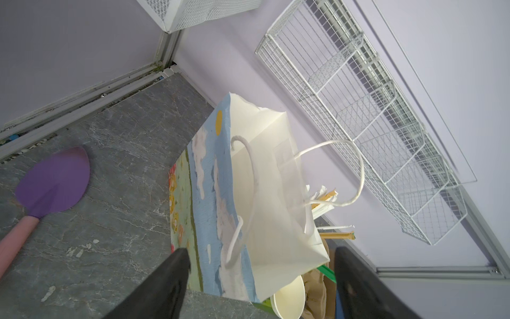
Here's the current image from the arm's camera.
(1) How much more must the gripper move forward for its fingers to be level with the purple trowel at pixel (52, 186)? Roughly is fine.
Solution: About 17 centimetres
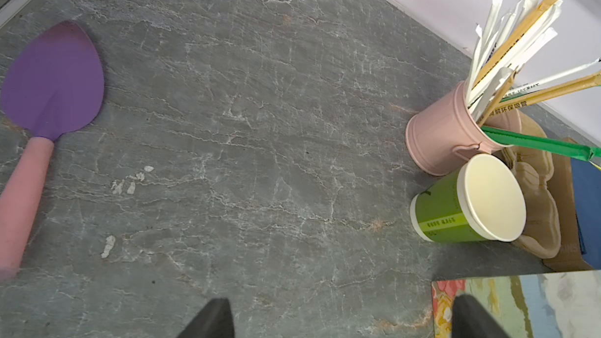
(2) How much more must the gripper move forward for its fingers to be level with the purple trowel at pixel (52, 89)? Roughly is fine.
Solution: About 22 centimetres
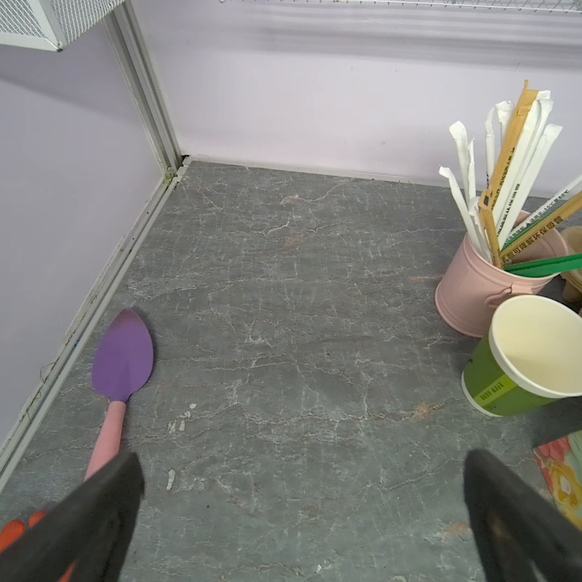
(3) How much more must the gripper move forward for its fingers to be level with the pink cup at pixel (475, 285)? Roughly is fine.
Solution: About 25 centimetres
